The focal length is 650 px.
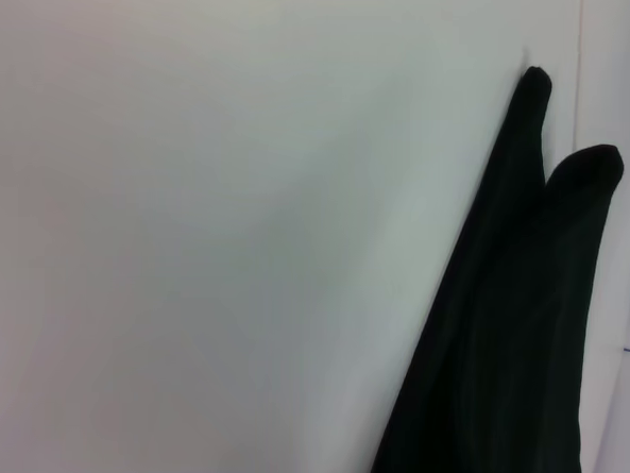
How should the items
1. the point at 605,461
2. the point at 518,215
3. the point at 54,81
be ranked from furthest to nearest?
the point at 605,461
the point at 518,215
the point at 54,81

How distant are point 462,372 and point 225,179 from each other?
0.131m

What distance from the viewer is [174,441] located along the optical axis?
0.319ft

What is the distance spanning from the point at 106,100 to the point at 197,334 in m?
0.038

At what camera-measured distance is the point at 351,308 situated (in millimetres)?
146

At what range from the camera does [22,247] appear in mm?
69

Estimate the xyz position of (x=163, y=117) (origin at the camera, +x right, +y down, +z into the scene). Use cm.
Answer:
(-2.0, -1.5, 8.4)

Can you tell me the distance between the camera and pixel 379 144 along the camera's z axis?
0.144 meters

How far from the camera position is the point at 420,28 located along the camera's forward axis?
15.3 cm

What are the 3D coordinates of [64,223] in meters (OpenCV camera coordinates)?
(-0.028, -0.001, 0.073)

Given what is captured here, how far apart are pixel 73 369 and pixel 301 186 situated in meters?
0.054

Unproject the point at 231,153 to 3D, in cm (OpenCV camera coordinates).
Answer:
(-1.3, -1.3, 9.8)

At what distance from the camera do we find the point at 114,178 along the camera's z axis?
0.078m

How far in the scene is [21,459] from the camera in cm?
7.3

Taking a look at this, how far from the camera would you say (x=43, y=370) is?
0.074 metres

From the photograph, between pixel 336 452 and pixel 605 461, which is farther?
pixel 605 461

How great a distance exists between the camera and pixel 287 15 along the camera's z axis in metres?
0.105

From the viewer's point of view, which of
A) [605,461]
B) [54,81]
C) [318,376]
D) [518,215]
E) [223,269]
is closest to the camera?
[54,81]

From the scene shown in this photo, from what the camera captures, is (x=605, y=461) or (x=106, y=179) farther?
(x=605, y=461)

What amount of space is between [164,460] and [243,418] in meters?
0.020

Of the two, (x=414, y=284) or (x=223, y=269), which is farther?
(x=414, y=284)

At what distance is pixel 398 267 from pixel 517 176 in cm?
9.6
